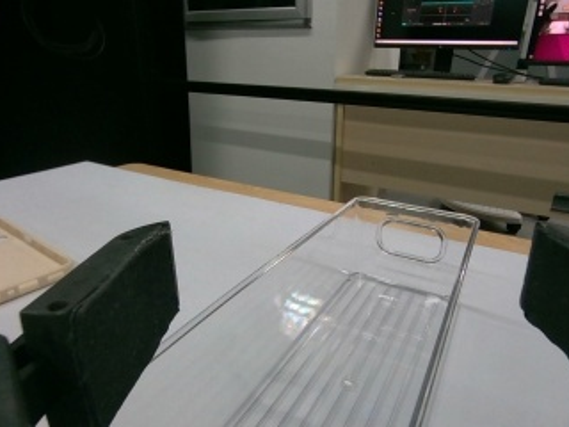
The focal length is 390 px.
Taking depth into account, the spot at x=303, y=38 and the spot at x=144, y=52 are 0.6 metres apart.
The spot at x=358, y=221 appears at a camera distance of 0.3 metres.
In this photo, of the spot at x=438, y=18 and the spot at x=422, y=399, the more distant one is the spot at x=438, y=18.
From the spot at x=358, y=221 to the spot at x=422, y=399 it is 0.2 metres.
